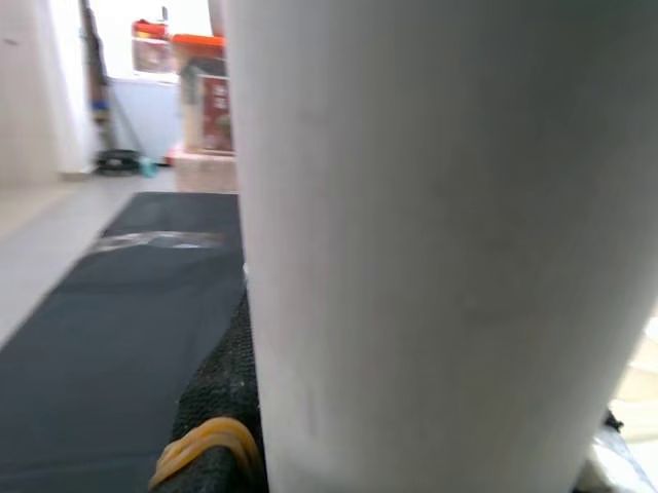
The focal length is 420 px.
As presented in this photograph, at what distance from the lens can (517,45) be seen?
3.8 cm

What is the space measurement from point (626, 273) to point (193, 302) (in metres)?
0.372

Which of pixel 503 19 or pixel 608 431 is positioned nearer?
pixel 503 19

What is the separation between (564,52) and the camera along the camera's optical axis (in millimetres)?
38

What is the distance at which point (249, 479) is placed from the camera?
0.204 feet

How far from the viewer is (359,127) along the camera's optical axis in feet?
0.139

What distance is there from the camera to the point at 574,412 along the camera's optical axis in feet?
0.188

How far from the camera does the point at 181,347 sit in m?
0.320

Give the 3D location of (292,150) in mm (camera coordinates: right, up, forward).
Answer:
(-4, 10, 48)

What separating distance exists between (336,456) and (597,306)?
0.041 metres

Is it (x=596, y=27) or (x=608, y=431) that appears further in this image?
(x=608, y=431)

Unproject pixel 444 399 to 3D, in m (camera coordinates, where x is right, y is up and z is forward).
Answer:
(0.015, -0.021, 0.054)

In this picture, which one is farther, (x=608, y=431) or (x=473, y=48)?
(x=608, y=431)

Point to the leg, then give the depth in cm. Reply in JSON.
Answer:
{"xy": [432, 205], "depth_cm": 4.4}

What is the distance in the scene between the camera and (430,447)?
58 mm

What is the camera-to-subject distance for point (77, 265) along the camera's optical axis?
416mm

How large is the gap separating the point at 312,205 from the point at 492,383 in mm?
32
